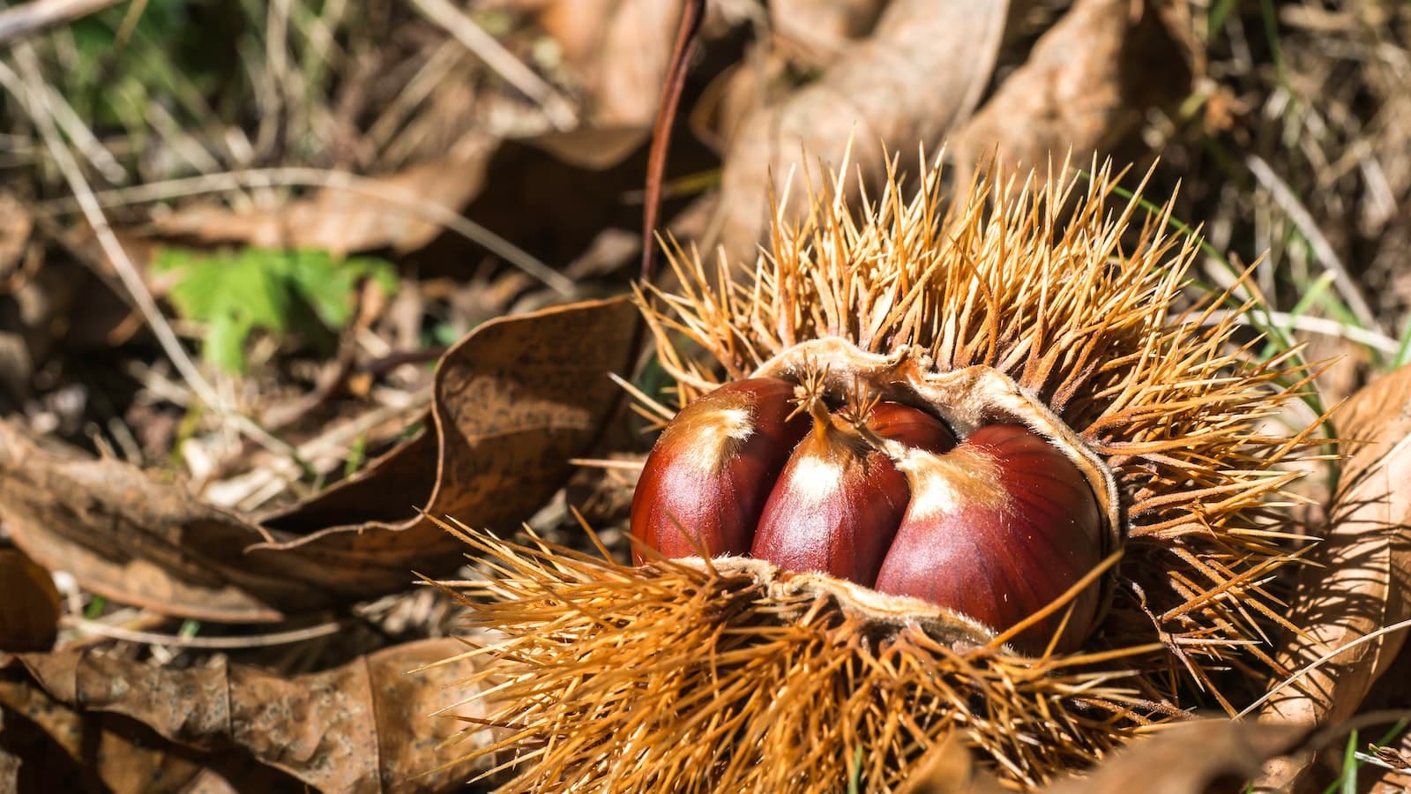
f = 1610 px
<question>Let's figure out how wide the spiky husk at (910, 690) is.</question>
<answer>8.8 centimetres</answer>
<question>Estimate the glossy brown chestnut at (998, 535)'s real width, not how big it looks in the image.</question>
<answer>2.4 centimetres</answer>
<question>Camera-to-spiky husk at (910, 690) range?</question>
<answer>15.9 centimetres</answer>
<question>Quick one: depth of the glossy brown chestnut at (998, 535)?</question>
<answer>15.9 centimetres</answer>
